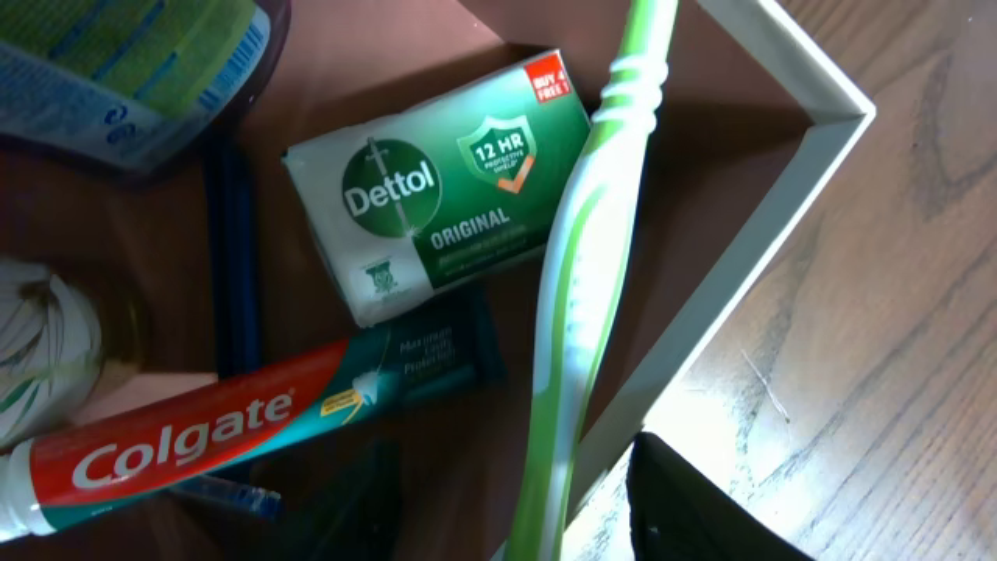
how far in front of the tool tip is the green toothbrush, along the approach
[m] 0.012 meters
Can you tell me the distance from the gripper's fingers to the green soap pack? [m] 0.079 meters
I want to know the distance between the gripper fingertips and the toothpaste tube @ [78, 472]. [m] 0.094 meters
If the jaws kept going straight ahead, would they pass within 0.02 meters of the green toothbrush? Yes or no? no
